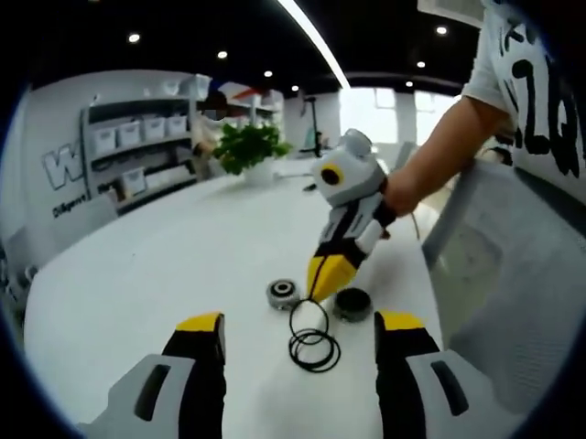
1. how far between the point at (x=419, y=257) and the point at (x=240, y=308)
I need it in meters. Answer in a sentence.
As the crow flies, the point at (x=419, y=257) to the point at (x=240, y=308) is 0.289 m.
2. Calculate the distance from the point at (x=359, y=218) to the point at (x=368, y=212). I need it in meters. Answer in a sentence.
As the crow flies, the point at (x=359, y=218) to the point at (x=368, y=212) is 0.012 m.
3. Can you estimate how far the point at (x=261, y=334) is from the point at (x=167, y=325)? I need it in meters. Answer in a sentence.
Measured in 3D, the distance from the point at (x=167, y=325) to the point at (x=261, y=334) is 0.129 m.
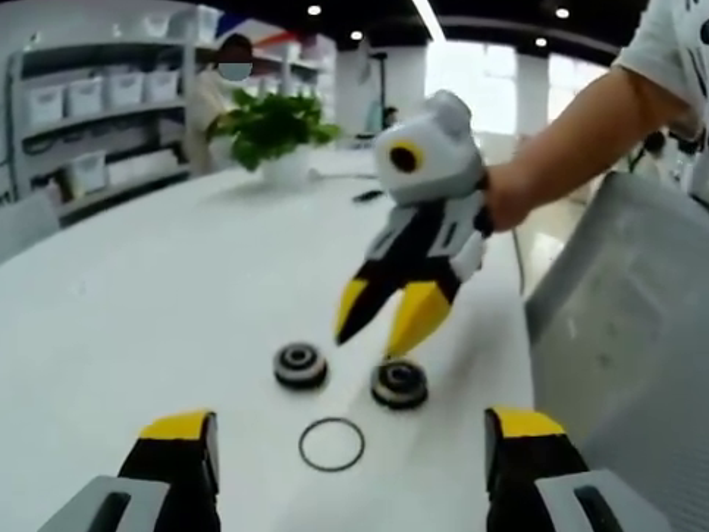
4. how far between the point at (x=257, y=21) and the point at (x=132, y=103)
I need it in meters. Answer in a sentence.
As the crow flies, the point at (x=257, y=21) to the point at (x=132, y=103) is 2.319 m.
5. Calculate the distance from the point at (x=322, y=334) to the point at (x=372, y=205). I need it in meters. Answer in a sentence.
As the crow flies, the point at (x=322, y=334) to the point at (x=372, y=205) is 0.458 m.
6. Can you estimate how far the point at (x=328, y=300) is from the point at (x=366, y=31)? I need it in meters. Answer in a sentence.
Measured in 3D, the distance from the point at (x=366, y=31) to the point at (x=328, y=300) is 5.617 m.
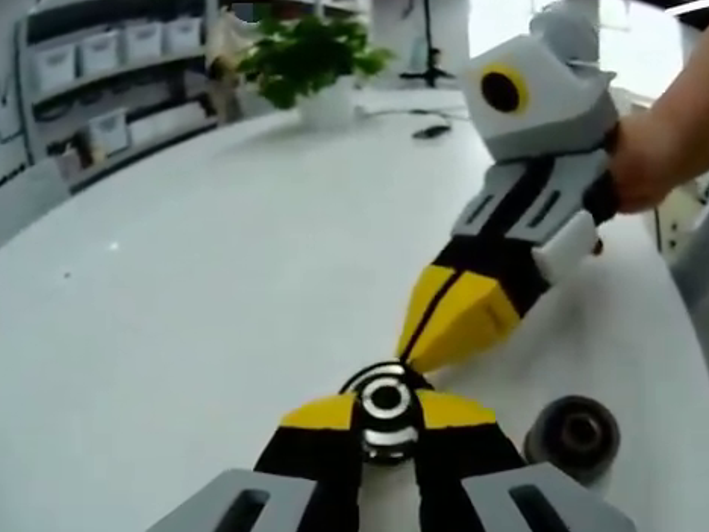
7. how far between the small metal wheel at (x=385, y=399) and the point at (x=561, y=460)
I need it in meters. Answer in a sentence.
As the crow flies, the small metal wheel at (x=385, y=399) to the point at (x=561, y=460) is 0.078 m.
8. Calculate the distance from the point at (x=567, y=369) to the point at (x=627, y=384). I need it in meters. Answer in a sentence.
As the crow flies, the point at (x=567, y=369) to the point at (x=627, y=384) is 0.040 m.
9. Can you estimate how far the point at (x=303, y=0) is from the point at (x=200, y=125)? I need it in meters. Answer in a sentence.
Measured in 3D, the distance from the point at (x=200, y=125) to the point at (x=303, y=0) is 1.719 m.
